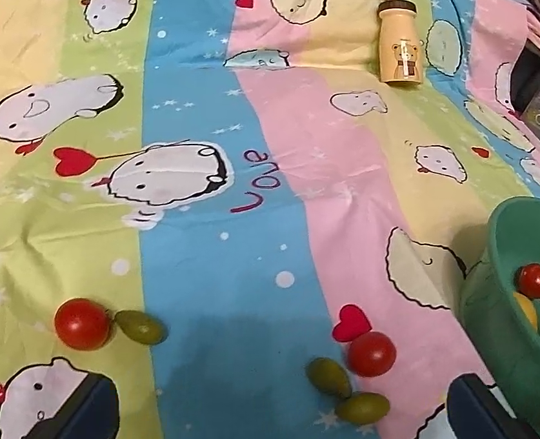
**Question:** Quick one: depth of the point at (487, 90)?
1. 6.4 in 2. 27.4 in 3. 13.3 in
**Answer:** 2. 27.4 in

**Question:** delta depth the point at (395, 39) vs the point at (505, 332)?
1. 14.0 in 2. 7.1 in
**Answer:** 1. 14.0 in

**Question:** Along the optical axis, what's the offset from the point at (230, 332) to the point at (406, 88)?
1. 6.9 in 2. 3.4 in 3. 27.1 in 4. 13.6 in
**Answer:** 4. 13.6 in

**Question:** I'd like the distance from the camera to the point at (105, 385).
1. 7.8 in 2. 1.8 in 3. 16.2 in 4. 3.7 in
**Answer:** 4. 3.7 in

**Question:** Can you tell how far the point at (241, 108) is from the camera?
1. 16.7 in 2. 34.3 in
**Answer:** 1. 16.7 in

